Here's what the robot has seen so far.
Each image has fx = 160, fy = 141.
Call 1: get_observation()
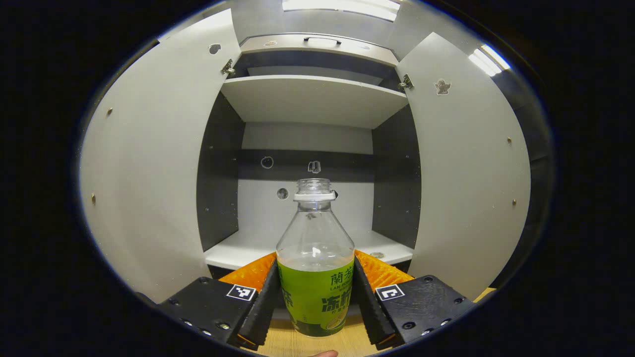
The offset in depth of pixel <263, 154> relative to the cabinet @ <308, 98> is 0.138 m.
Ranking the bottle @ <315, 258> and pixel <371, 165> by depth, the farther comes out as pixel <371, 165>.
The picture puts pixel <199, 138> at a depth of 0.220 m.
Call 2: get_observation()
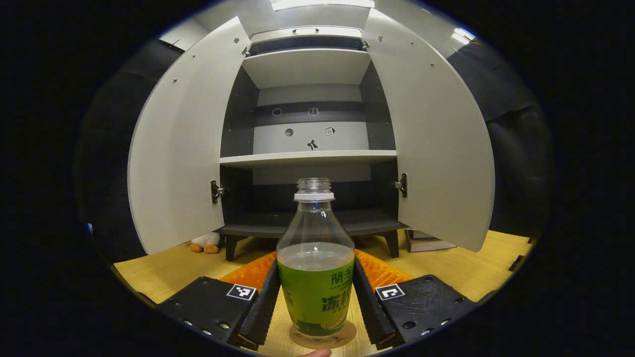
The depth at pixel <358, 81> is 0.605 m.
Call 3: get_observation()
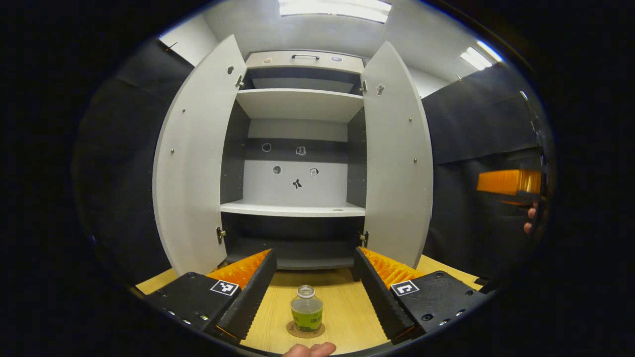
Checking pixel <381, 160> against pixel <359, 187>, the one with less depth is pixel <381, 160>.
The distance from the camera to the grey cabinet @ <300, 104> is 0.569 m.
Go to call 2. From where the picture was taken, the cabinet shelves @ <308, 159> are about 0.397 m away.
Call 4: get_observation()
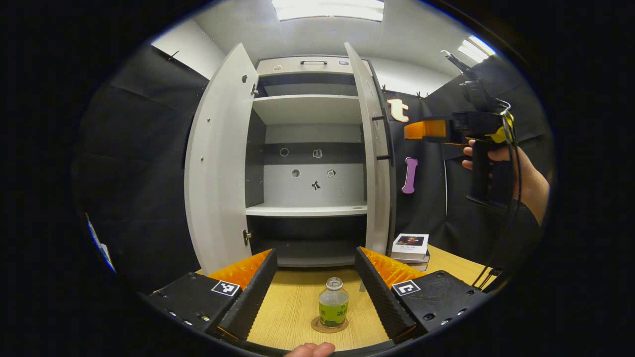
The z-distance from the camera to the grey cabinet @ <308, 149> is 0.765 m.
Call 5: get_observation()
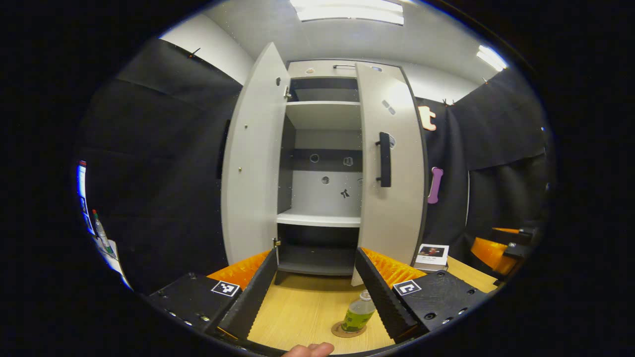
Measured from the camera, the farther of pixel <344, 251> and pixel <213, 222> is pixel <213, 222>.
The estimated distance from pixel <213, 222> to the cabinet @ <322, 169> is 0.877 m.
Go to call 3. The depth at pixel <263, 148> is 0.702 m.
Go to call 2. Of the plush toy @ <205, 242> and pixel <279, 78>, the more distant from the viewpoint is pixel <279, 78>.
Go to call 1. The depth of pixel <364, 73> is 0.406 m.
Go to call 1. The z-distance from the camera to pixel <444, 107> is 0.214 m.
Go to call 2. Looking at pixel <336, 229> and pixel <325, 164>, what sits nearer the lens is pixel <336, 229>.
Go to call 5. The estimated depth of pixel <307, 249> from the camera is 0.672 m.
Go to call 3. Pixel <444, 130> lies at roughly 0.788 m from the camera.
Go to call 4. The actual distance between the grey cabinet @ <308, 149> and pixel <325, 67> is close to 0.453 m.
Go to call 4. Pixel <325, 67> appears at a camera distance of 0.514 m.
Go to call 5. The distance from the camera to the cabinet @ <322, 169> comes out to 0.762 m.
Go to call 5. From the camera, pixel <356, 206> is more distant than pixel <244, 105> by 0.534 m.
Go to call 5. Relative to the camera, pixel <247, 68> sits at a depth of 1.424 m.
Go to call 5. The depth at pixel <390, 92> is 0.412 m.
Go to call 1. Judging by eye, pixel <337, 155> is 0.561 m from the camera.
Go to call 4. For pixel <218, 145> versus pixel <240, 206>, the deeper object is pixel <240, 206>.
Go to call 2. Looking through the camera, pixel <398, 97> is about 0.314 m away.
